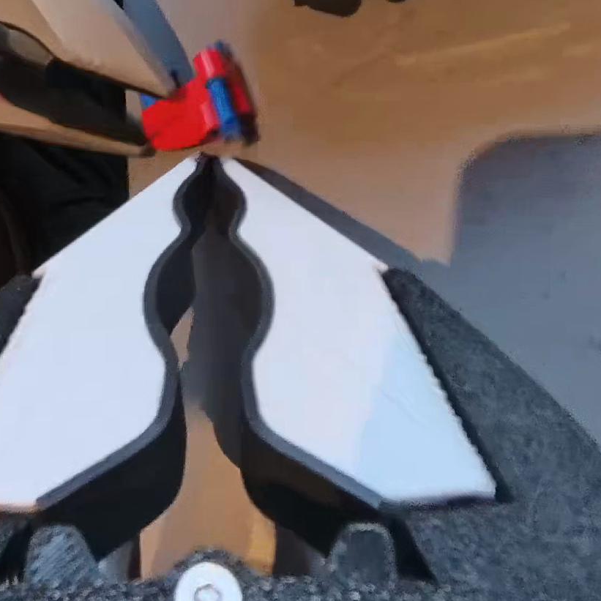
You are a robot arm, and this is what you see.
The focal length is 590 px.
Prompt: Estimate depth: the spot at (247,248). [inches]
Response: 4.0 inches

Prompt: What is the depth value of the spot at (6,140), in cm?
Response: 33.4 centimeters

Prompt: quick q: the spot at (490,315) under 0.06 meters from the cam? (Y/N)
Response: N

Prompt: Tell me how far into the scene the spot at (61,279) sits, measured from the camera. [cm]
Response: 9.1 centimeters

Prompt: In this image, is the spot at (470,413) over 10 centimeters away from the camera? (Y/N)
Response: N

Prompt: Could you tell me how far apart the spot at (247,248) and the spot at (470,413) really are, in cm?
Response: 4.4 centimeters

